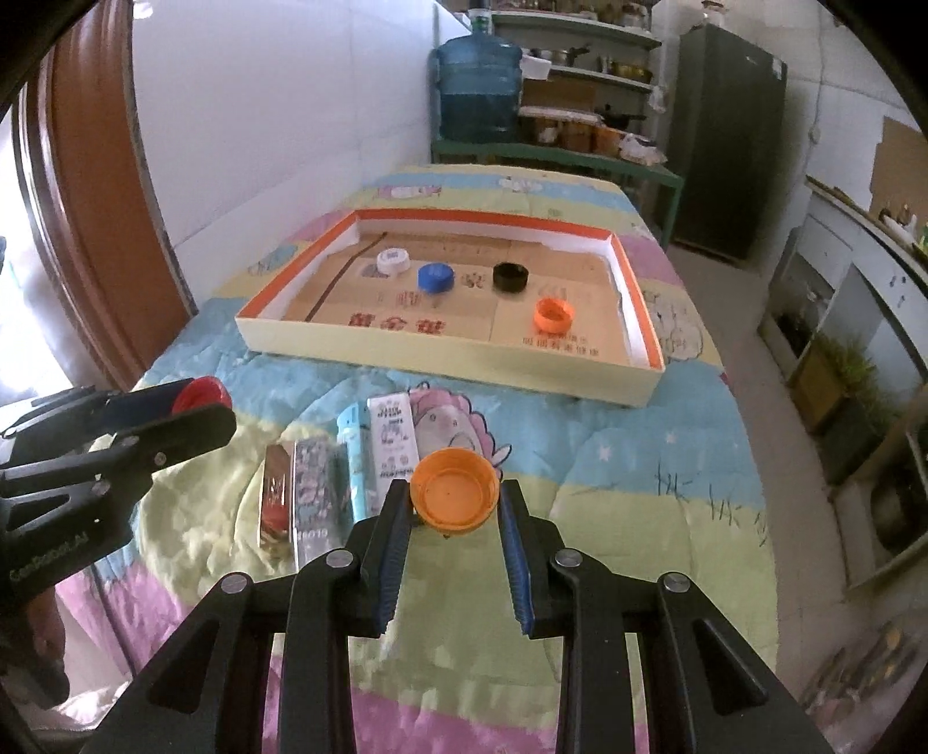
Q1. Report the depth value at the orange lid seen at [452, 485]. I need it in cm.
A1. Its depth is about 12.2 centimetres.

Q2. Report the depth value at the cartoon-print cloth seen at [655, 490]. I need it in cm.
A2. Its depth is about 17.2 centimetres.

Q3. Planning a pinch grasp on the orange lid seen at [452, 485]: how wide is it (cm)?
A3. It's about 3.0 centimetres across.

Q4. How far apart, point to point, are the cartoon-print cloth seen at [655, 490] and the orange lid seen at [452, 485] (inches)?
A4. 4.9 inches

